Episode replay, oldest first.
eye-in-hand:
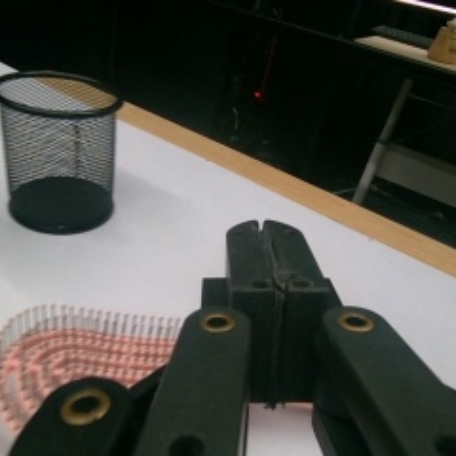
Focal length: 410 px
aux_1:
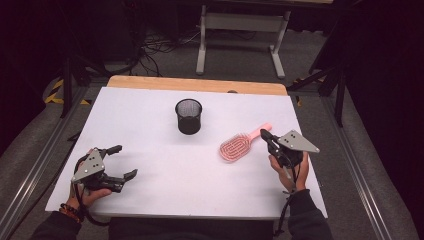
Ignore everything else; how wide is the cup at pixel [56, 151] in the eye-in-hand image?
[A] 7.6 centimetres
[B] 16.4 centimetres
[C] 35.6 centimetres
A
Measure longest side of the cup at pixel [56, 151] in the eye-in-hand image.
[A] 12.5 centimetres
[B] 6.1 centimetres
A
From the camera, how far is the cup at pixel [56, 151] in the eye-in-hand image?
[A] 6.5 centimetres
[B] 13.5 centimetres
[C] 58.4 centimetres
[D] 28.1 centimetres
D
